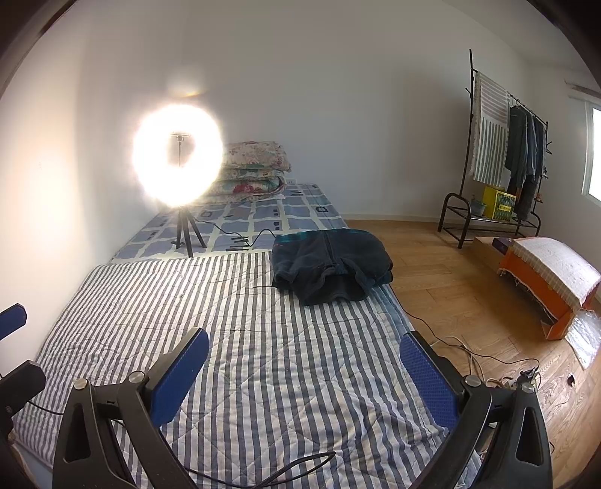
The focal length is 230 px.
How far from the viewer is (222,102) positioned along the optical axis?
4.354 feet

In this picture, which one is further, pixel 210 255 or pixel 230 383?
pixel 210 255

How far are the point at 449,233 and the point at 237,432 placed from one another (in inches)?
75.44

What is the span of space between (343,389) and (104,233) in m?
0.945

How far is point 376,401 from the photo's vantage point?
30.3 cm

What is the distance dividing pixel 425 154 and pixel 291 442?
2.068 m

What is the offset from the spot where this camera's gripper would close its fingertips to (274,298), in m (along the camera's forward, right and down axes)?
(0.405, -0.058, 0.067)

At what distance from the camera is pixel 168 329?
16.95 inches

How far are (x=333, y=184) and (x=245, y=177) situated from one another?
2.558ft

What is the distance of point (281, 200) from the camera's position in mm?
1225

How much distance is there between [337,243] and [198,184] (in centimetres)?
48.6

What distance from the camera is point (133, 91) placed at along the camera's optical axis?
2.389 feet

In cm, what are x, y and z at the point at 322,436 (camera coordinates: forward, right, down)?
(25.8, 3.4, 26.7)

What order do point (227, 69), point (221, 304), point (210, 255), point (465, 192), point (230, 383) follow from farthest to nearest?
point (465, 192) > point (227, 69) > point (210, 255) > point (221, 304) > point (230, 383)

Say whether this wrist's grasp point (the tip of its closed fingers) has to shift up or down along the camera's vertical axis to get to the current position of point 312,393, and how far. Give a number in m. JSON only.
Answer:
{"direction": "down", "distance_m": 0.190}

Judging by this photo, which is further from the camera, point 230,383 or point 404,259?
point 404,259

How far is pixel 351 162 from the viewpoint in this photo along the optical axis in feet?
5.323

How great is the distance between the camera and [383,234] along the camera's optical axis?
1.564 metres

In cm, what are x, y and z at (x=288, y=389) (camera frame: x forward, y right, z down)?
(33.4, -1.7, 22.2)

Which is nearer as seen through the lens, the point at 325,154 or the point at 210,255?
the point at 210,255

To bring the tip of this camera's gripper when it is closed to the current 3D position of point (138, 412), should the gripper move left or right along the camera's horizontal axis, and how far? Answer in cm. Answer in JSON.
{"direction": "left", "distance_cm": 5.2}

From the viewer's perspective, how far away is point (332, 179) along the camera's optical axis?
167.5cm

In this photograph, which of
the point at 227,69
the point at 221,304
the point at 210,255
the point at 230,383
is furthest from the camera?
the point at 227,69

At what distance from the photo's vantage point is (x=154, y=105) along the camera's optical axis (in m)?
0.981

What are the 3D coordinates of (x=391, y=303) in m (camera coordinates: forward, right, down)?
(0.519, 0.226, 0.119)

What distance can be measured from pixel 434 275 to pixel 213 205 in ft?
4.190

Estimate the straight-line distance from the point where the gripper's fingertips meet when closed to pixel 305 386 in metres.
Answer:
0.278
